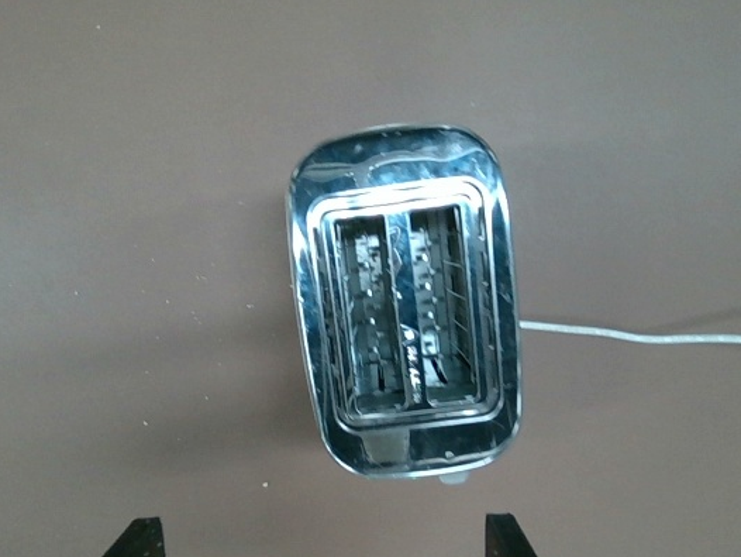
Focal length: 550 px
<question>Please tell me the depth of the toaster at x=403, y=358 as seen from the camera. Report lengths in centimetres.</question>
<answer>Roughly 38.8 centimetres from the viewpoint.</answer>
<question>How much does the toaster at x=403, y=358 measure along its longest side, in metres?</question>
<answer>I'd guess 0.247 metres.</answer>
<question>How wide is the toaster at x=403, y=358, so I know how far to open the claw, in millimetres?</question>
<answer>About 152 millimetres.</answer>
